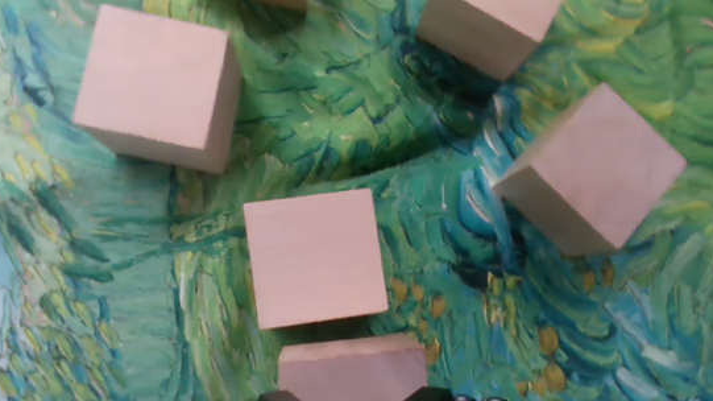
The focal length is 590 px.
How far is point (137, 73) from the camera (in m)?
0.27
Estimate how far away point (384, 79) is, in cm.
34.0
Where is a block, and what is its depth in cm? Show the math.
Position in the image: (314, 244)
Endpoints: (252, 266), (380, 250)
Apparent size = √((380 - 252)² + (266 - 250)²) = 129 px
Actual size ≈ 5.9 cm
Distance from the camera = focal length · actual size / apparent size = 590 · 5.9 / 129 = 27.0 cm
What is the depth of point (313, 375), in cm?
24.1
